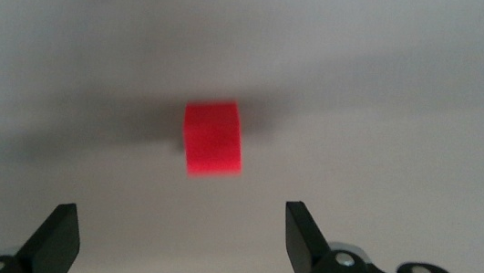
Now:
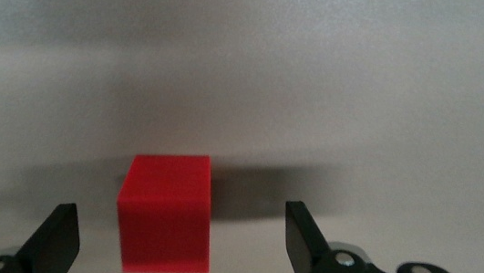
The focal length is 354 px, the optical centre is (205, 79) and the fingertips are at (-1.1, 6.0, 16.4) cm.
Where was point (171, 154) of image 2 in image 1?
[205, 101]
